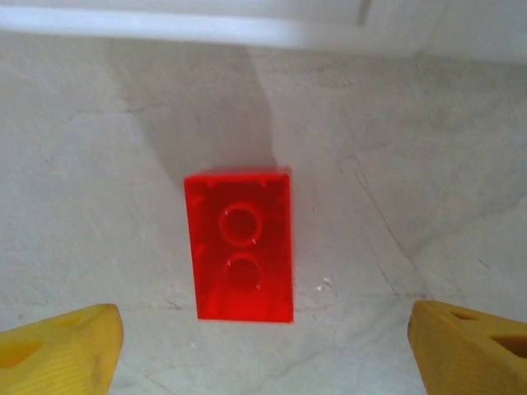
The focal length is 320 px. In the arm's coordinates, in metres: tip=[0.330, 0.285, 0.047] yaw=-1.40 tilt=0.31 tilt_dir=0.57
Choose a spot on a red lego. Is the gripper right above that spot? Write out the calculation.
Red lego: at (239, 211)
Where the gripper would land: (268, 303)
Offset right in the image ≈ -0.009 m
Offset up in the image ≈ 0.030 m
Image right, in the arm's axes = (cos(yaw), sin(yaw)) = (cos(-1.40), sin(-1.40)) = (0.170, -0.985)
Image up, in the arm's axes = (-sin(yaw), cos(yaw)) = (0.985, 0.170)
Move = offset right * image right + offset up * image up = -0.009 * (0.170, -0.985) + 0.030 * (0.985, 0.170) = (0.028, 0.014) m
New position = tip + move = (0.330, 0.285) + (0.028, 0.014) = (0.358, 0.299) m
Length of the move = sqrt(0.028^2 + 0.014^2) = 0.031 m
Lined up (within 0.02 m)? 0.031 >= 0.02, so no
